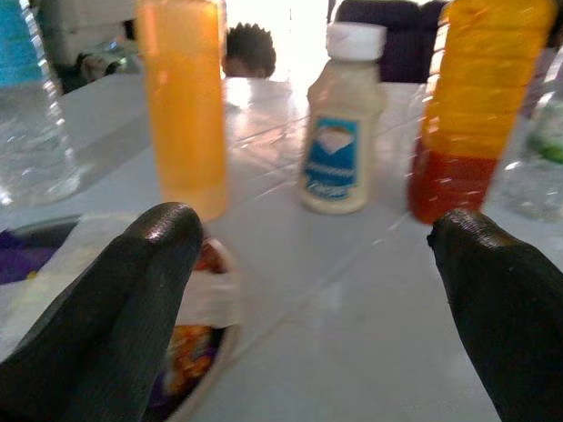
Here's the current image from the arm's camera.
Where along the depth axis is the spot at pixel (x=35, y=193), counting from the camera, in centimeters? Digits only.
29.7
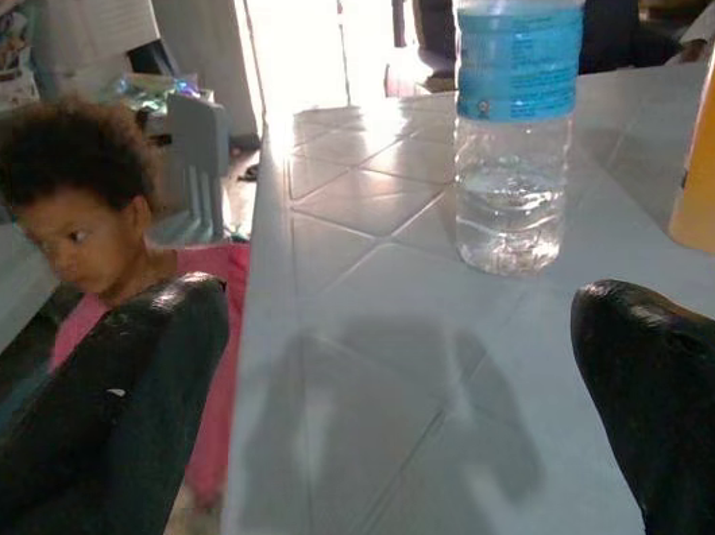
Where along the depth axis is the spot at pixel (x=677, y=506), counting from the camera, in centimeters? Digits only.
7.0
